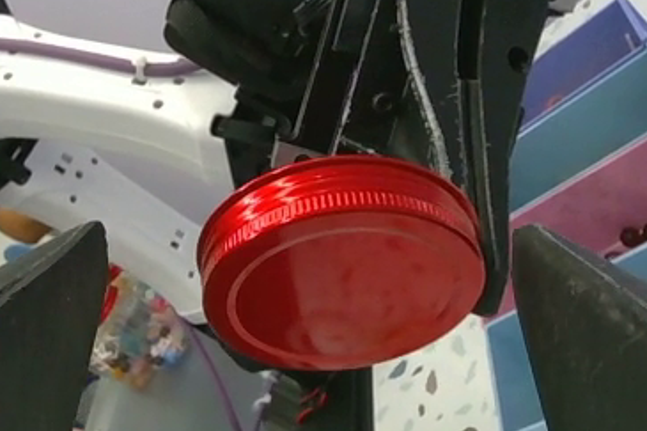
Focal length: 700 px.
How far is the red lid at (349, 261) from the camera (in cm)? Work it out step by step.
True size ≈ 5.5 cm
Edge pixels: (203, 279), (479, 246)
Size in the image = √((479 - 203)² + (279 - 246)²) = 278 px
Depth = focal length × true size / size in the image = 700 × 5.5 / 278 = 13.8 cm
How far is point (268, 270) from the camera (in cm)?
13.8
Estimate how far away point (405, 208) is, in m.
0.13
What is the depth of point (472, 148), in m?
0.18
